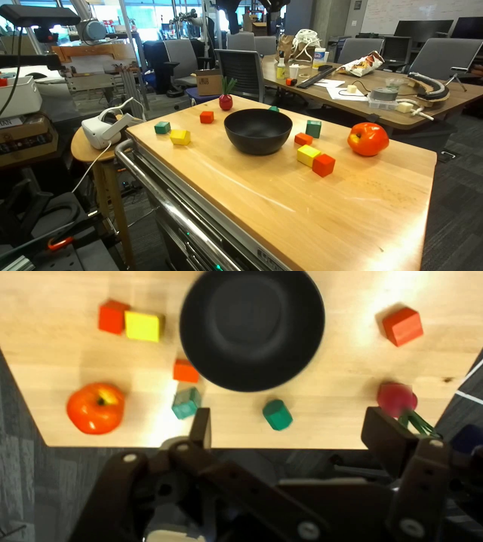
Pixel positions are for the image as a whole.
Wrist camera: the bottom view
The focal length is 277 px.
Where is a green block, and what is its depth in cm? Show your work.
Position in the image: (277, 414)
Edges: (269, 400), (285, 429)
Size in the image = √((285 − 269)² + (429 − 400)²) = 33 px
True size ≈ 5.3 cm
Distance = focal length × true size / size in the image = 277 × 5.3 / 33 = 44.5 cm
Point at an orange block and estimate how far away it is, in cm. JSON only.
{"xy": [185, 371], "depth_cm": 40.2}
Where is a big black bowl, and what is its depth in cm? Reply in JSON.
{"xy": [251, 312], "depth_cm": 37.1}
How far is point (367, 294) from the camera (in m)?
0.370
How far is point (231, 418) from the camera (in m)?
0.481
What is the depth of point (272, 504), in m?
0.073
